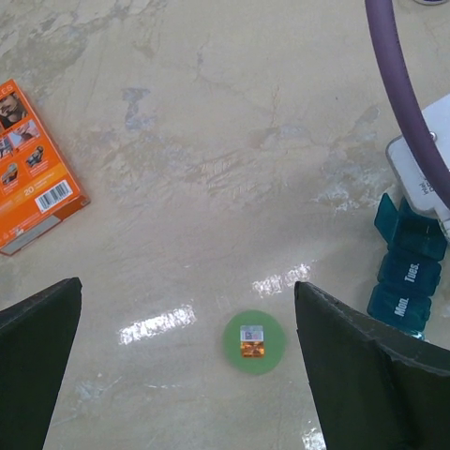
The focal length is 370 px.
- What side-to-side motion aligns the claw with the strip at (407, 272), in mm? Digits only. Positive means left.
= -166
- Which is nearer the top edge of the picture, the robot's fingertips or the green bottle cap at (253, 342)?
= the robot's fingertips
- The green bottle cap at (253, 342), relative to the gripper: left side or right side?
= right
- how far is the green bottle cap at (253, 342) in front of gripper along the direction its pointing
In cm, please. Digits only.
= 4.4
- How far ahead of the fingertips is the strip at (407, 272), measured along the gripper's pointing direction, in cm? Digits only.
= 8.1
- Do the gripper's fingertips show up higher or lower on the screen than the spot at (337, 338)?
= higher
